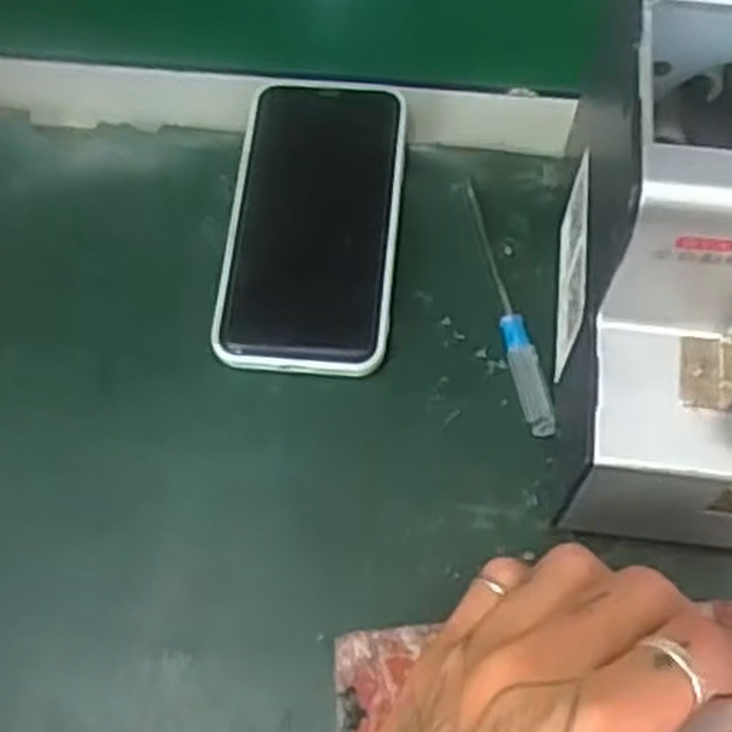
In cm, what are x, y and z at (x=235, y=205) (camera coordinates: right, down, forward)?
(-5.9, -7.3, 44.8)

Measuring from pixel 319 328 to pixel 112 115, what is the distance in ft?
0.52

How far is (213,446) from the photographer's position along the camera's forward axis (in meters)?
0.41

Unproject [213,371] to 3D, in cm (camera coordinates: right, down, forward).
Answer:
(-6.5, 0.2, 42.4)

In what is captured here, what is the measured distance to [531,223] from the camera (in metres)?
0.45

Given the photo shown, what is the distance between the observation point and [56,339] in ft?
1.43

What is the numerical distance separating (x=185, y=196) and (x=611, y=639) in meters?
0.28

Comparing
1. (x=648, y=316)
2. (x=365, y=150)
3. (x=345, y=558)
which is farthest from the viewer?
(x=365, y=150)

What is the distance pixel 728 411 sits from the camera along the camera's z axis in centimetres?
32.7

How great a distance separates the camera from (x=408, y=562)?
1.287 feet

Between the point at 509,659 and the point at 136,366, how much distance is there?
0.22m

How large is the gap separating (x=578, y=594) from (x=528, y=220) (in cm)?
20.5

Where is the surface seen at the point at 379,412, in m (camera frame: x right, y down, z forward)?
(0.006, 0.019, 0.420)

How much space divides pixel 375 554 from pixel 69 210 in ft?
0.69

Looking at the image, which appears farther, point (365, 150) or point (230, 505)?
point (365, 150)

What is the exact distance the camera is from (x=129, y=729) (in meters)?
0.37

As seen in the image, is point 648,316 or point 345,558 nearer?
point 648,316

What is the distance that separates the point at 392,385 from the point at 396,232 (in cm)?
6.9

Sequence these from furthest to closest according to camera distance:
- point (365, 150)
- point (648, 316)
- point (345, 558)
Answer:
point (365, 150), point (345, 558), point (648, 316)

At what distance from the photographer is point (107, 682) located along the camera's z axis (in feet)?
1.23

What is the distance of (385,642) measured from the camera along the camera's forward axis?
33.4 centimetres

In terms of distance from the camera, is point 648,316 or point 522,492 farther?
point 522,492

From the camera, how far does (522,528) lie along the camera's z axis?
0.40 meters
